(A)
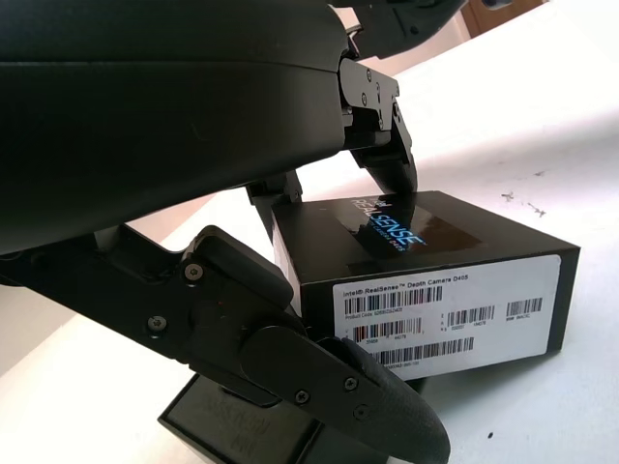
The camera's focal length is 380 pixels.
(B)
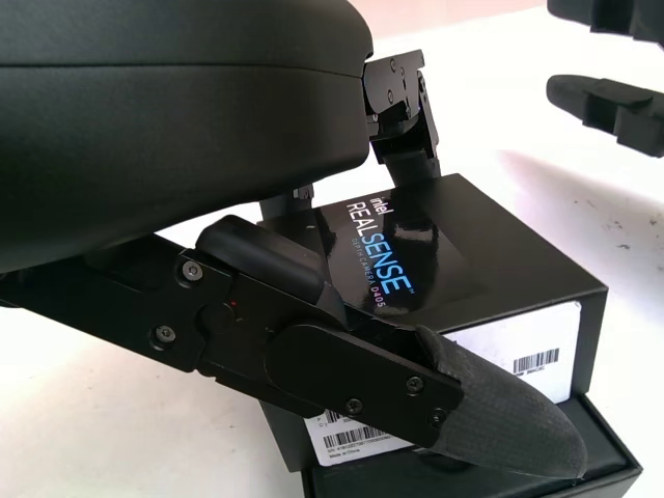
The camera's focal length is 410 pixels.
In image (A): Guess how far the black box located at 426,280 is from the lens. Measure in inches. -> Approximately 4.4 inches
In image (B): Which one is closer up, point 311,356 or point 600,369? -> Point 311,356
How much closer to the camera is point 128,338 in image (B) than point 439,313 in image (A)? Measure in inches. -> 1.7 inches
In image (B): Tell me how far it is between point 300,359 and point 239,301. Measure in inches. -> Approximately 0.6 inches
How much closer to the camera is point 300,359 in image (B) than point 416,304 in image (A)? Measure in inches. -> 1.5 inches
